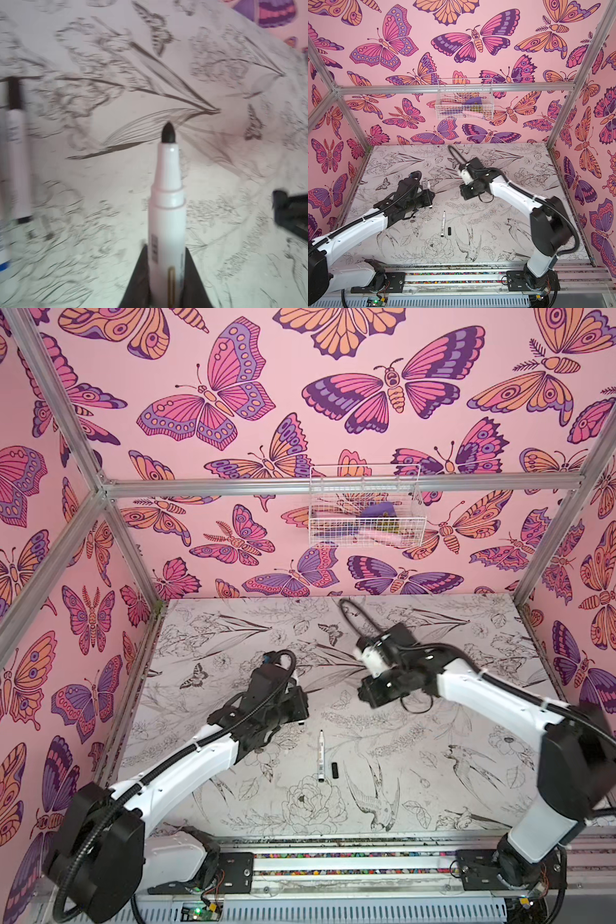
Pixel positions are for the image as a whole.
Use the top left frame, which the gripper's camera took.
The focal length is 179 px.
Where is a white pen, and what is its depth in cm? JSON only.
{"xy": [167, 192], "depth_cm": 6.0}
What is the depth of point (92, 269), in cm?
18.9
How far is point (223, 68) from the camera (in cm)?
37.9
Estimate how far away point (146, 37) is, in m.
0.296
